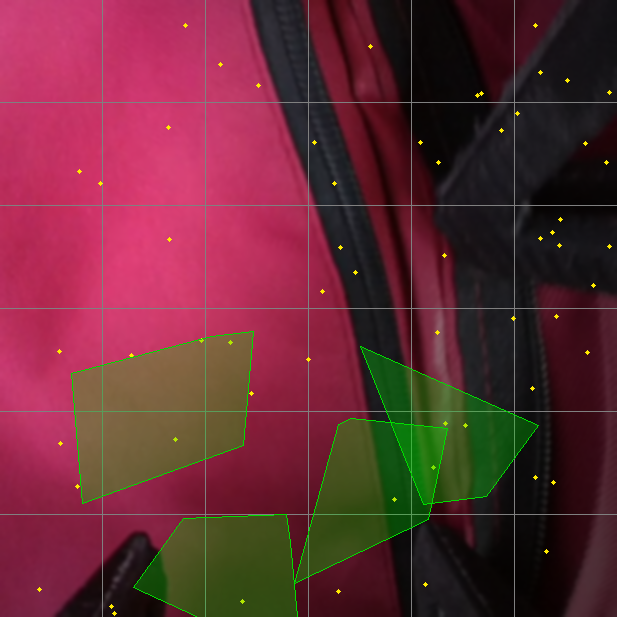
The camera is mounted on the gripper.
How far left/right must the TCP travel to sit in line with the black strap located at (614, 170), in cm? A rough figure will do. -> 5 centimeters to the right.
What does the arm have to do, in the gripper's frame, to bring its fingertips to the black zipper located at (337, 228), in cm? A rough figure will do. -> 1 centimeter to the right, 6 centimeters up, 3 centimeters forward.
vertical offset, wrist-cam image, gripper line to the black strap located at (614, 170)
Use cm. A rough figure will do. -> 8 centimeters up.
